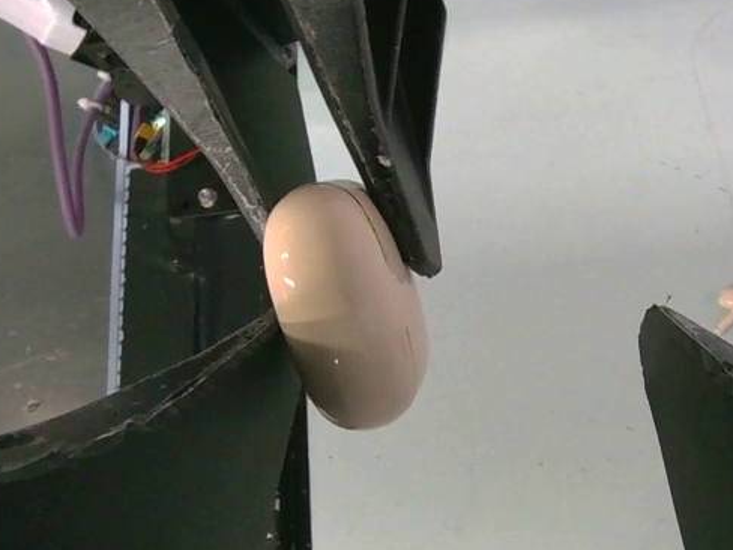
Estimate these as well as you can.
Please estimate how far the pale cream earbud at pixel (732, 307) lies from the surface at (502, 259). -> roughly 15.8cm
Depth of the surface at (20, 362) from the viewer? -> roughly 53.8cm
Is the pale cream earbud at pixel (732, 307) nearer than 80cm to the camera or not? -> yes
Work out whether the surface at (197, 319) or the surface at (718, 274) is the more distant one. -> the surface at (197, 319)
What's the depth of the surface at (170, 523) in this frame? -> roughly 8.9cm
